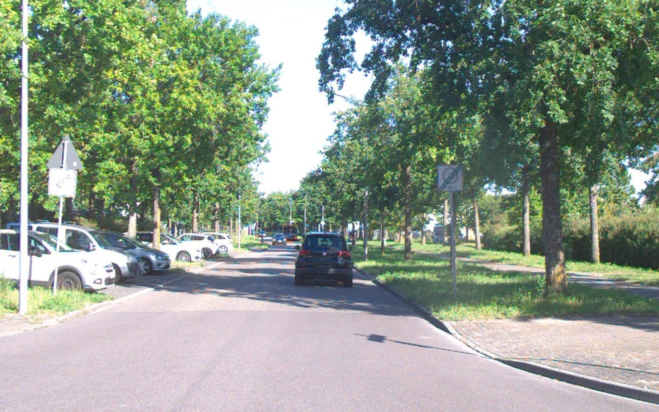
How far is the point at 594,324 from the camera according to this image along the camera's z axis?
44.9 ft

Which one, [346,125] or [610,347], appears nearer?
[610,347]

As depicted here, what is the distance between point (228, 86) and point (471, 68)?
62.5 feet

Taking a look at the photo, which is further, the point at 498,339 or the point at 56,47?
the point at 56,47

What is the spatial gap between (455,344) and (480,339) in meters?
0.73

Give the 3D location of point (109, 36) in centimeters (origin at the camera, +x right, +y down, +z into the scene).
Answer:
(-546, -402, 2033)

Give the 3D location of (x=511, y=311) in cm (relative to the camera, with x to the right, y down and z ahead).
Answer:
(345, 190, 1502)

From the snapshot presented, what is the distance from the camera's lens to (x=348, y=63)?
18.8 metres

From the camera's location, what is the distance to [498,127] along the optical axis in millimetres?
16077

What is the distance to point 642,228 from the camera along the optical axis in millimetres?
36268

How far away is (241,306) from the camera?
1791 centimetres

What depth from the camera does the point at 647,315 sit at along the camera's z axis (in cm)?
1484

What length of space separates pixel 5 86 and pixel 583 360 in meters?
13.7

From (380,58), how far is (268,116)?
48.1 ft

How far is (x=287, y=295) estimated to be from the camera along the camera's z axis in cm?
2121

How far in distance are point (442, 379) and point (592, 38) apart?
6.96 m

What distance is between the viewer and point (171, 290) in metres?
23.8

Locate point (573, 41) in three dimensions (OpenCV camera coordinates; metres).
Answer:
(4.13, -2.66, 13.55)

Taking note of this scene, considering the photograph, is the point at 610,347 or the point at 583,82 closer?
the point at 610,347

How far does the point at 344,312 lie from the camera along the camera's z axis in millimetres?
17008

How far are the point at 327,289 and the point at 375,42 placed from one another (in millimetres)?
7689

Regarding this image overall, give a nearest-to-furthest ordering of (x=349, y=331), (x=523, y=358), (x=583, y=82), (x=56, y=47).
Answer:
(x=523, y=358) → (x=349, y=331) → (x=583, y=82) → (x=56, y=47)

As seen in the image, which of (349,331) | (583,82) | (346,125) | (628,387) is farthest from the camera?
(346,125)
